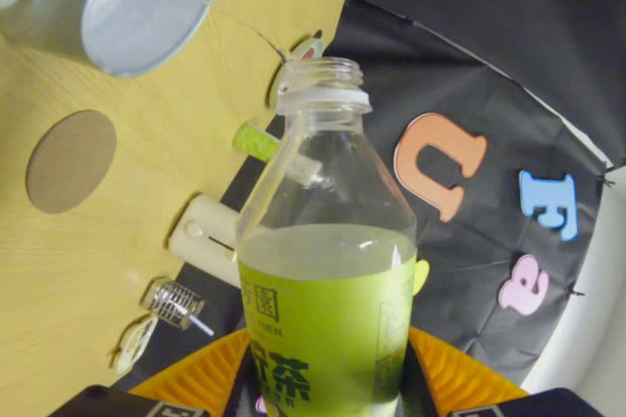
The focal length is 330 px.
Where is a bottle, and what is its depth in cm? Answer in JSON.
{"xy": [327, 222], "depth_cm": 9.2}
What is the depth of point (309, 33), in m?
0.715
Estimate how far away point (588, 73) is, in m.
0.843
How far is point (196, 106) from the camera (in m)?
0.468
